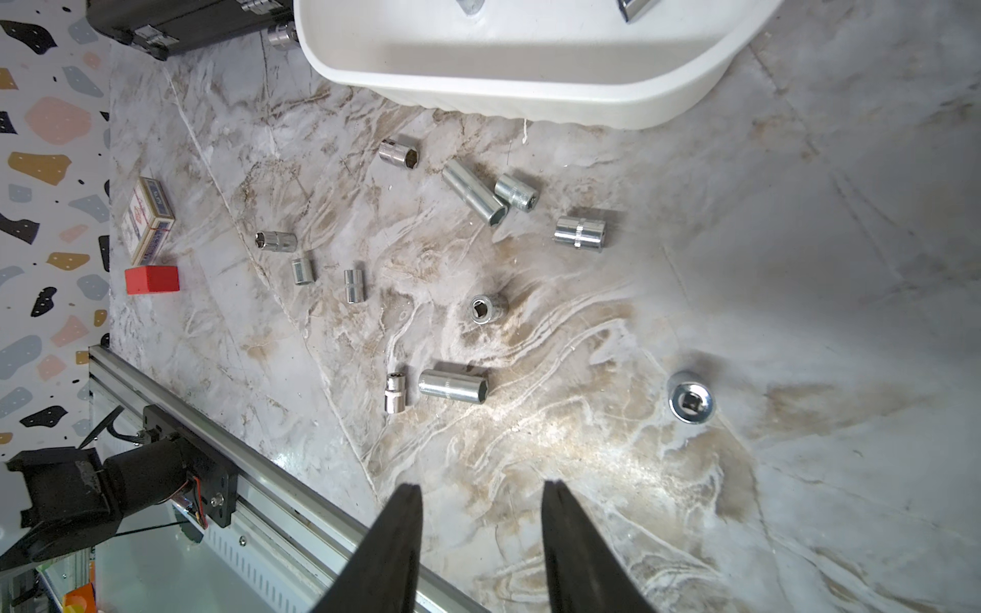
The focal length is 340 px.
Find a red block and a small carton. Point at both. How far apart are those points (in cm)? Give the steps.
Red block: at (148, 279), depth ≈ 39.2 cm
Small carton: at (148, 224), depth ≈ 39.9 cm
Gap in the image plane ≈ 6.1 cm
Depth gap = 39.9 − 39.2 = 0.7 cm
Total distance = √(gap in the image plane² + depth gap²) = √(6.1² + 0.7²) = 6.1 cm
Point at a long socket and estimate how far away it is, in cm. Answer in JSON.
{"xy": [441, 384], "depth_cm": 23.4}
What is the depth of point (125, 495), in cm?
35.5
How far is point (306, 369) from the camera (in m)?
0.319
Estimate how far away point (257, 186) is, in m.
0.334
